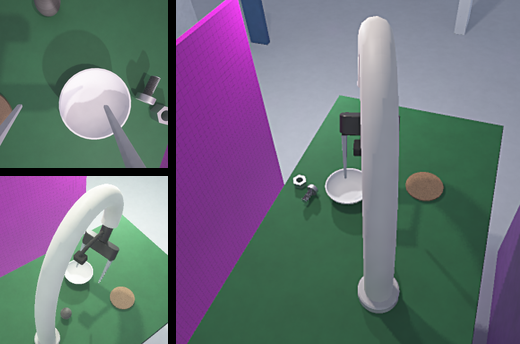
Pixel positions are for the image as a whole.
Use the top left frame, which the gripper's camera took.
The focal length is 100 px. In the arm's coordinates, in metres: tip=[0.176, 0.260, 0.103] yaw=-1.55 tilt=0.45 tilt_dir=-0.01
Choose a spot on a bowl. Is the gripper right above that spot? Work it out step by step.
Bowl: pixel (91, 102)
Spot straight below the gripper: (64, 98)
Error right in the picture ~ 0.050 m
Error up in the picture ~ -0.010 m
Picture right, in the arm's axes = (cos(yaw), sin(yaw)) = (cos(-1.55), sin(-1.55)) = (0.021, -1.000)
Picture up, in the arm's axes = (-sin(yaw), cos(yaw)) = (1.000, 0.021)
Move = error right * picture right + error up * picture up = 0.050 * (0.021, -1.000) + (-0.010) * (1.000, 0.021) = (-0.009, -0.050) m
New position = tip + move = (0.176, 0.260) + (-0.009, -0.050) = (0.167, 0.210) m
Length of the move = sqrt((-0.009)**2 + (-0.050)**2) = 0.051 m
Lined up (within 0.02 m)? 0.051 >= 0.02, so no
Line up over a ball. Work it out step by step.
Ball: pixel (47, 7)
Spot straight below the gripper: (64, 98)
Error right in the picture ~ -0.027 m
Error up in the picture ~ 0.145 m
Picture right, in the arm's axes = (cos(yaw), sin(yaw)) = (cos(-1.55), sin(-1.55)) = (0.021, -1.000)
Picture up, in the arm's axes = (-sin(yaw), cos(yaw)) = (1.000, 0.021)
Move = error right * picture right + error up * picture up = -0.027 * (0.021, -1.000) + 0.145 * (1.000, 0.021) = (0.144, 0.030) m
New position = tip + move = (0.176, 0.260) + (0.144, 0.030) = (0.320, 0.290) m
Length of the move = sqrt(0.144**2 + 0.030**2) = 0.147 m
Lined up before moving (within 0.02 m)? 0.147 >= 0.02, so no
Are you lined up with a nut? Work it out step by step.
Nut: pixel (165, 116)
Spot straight below the gripper: (64, 98)
Error right in the picture ~ 0.197 m
Error up in the picture ~ -0.036 m
Picture right, in the arm's axes = (cos(yaw), sin(yaw)) = (cos(-1.55), sin(-1.55)) = (0.021, -1.000)
Picture up, in the arm's axes = (-sin(yaw), cos(yaw)) = (1.000, 0.021)
Move = error right * picture right + error up * picture up = 0.197 * (0.021, -1.000) + (-0.036) * (1.000, 0.021) = (-0.032, -0.198) m
New position = tip + move = (0.176, 0.260) + (-0.032, -0.198) = (0.144, 0.062) m
Length of the move = sqrt((-0.032)**2 + (-0.198)**2) = 0.201 m
Lined up (within 0.02 m)? 0.201 >= 0.02, so no
